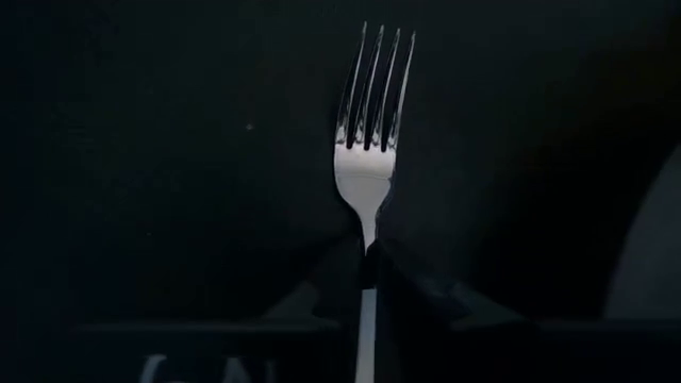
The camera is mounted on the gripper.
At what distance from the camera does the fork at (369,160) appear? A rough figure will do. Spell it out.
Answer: eleven centimetres
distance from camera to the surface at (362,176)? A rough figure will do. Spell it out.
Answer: eleven centimetres
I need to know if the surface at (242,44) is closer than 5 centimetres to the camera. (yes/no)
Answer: no
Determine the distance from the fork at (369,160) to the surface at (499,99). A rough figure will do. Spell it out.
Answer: six centimetres
